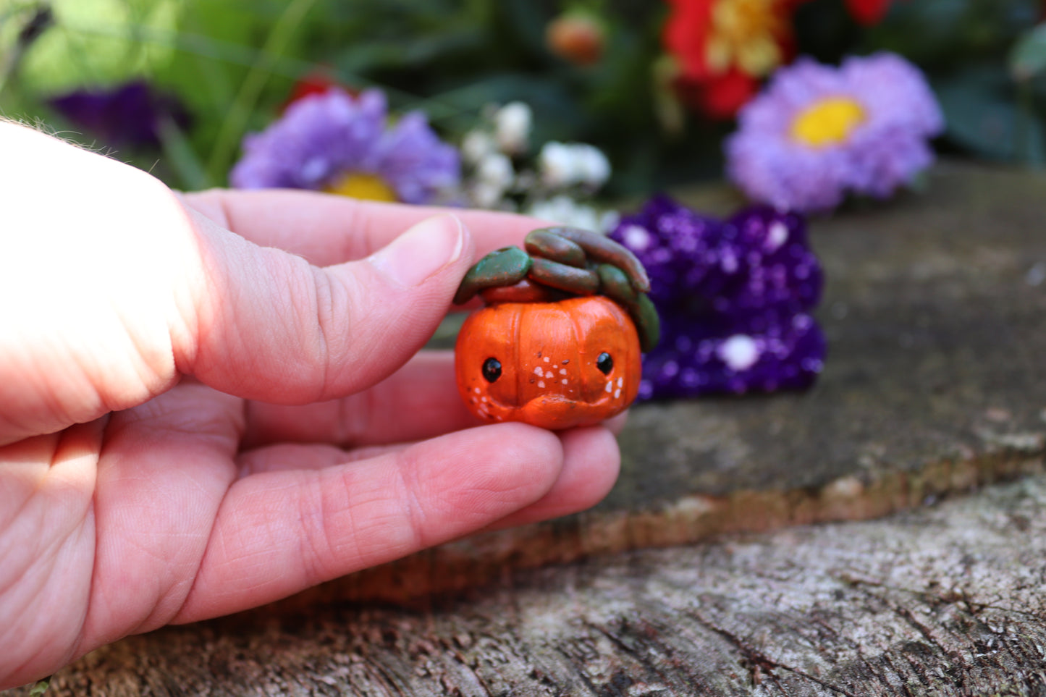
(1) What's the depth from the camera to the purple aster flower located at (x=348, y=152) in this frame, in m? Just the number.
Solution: 0.294
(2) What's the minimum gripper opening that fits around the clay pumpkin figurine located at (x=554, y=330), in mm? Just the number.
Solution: 35
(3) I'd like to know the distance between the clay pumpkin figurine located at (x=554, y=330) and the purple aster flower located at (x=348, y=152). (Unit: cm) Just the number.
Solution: 12.4
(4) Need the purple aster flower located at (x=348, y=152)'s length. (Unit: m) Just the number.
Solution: 0.055
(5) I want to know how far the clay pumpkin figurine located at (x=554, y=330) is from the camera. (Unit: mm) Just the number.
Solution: 191
